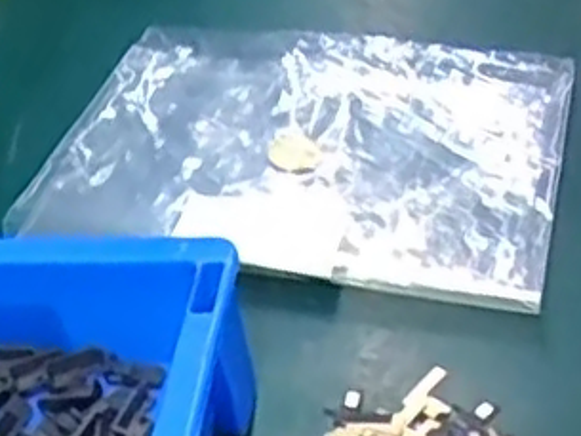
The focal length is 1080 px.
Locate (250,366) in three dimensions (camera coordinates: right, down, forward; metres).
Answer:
(-0.015, 0.055, 0.407)

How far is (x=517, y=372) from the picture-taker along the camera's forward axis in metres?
0.408

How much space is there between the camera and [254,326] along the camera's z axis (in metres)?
0.437

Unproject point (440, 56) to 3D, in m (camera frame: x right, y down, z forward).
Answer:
(0.076, -0.082, 0.543)

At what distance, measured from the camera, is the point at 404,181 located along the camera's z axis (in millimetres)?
488

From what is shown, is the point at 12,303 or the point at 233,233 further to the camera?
the point at 233,233

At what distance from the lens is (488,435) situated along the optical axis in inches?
15.21

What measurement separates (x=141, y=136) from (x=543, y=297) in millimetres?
202

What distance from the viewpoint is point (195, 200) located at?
47.8cm

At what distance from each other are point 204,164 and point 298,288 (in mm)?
85

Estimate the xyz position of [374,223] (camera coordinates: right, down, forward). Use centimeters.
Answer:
(3.6, 0.2, 46.4)

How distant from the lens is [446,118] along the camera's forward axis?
50.7cm

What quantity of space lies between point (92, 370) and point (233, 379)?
5.6 cm

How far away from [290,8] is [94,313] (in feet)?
0.944

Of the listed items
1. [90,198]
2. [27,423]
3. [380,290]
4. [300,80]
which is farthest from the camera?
[300,80]

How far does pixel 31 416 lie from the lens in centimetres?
39.6

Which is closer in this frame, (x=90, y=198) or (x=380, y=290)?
(x=380, y=290)

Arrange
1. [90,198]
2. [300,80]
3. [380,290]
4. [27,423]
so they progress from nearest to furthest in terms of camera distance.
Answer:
[27,423] → [380,290] → [90,198] → [300,80]

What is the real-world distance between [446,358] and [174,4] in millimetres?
294

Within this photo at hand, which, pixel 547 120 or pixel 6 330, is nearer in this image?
pixel 6 330

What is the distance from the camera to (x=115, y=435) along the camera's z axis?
14.99 inches

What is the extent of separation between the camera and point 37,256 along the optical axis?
387mm

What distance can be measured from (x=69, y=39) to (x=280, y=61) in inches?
4.87
